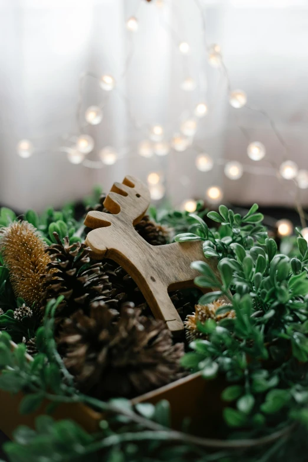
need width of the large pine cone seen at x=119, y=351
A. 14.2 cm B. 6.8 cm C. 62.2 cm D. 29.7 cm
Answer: B
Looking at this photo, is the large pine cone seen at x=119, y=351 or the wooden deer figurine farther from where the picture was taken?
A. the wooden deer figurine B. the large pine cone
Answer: A
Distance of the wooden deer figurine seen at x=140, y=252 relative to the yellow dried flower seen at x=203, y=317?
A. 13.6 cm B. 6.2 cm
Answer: B
